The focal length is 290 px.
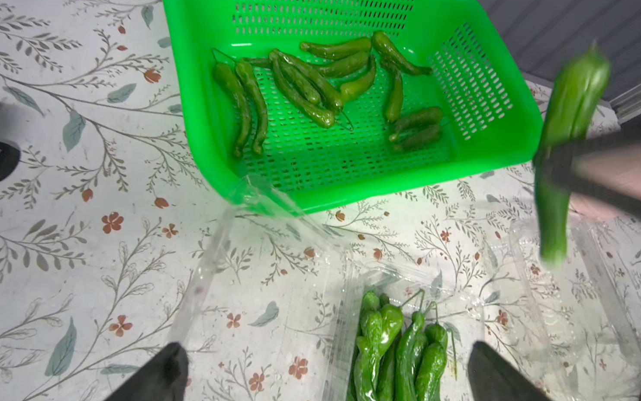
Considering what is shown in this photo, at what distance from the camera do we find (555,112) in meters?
0.14

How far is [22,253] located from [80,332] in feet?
0.24

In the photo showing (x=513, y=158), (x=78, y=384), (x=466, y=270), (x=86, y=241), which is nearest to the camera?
(x=78, y=384)

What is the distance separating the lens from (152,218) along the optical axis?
0.26 meters

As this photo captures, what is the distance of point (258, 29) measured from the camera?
0.34m

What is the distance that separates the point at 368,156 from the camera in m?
0.35

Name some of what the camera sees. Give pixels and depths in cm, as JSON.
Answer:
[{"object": "container", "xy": [377, 269], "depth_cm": 31.0}, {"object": "basket", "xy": [180, 44], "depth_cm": 21.3}]

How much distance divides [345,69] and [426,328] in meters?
0.29

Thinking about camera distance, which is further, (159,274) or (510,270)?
(510,270)

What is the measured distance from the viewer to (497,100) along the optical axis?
1.163ft

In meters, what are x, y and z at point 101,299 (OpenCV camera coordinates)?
(-0.170, 0.072, 0.231)

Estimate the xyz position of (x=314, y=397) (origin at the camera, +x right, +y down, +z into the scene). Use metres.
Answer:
(-0.005, 0.157, 0.253)

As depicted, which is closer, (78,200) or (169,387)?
(169,387)

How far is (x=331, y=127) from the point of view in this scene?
13.55 inches

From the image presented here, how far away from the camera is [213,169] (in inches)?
7.54

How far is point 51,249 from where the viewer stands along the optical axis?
0.23 metres

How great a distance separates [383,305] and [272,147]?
0.621 feet

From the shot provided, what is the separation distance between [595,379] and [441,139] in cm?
32.6
